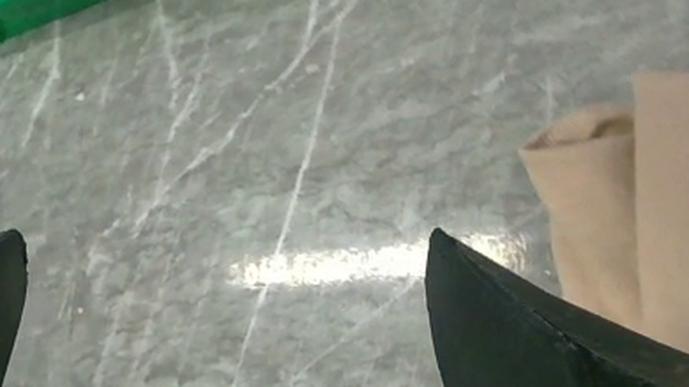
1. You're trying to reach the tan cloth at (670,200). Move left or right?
right
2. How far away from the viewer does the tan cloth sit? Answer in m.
about 0.231 m
